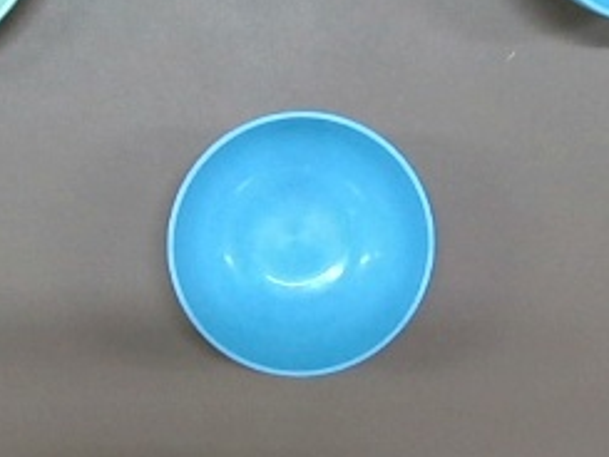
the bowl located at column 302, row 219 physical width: 13.5cm
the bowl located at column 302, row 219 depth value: 52.2cm
